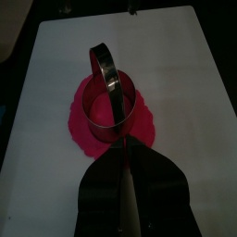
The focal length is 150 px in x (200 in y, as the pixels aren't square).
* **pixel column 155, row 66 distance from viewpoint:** 21.6 centimeters.
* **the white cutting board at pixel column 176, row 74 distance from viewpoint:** 21.0 centimeters.
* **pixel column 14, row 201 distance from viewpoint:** 15.3 centimeters.
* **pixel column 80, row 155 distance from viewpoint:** 16.9 centimeters.
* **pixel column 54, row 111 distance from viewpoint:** 19.3 centimeters.
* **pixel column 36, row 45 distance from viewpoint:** 24.0 centimeters.
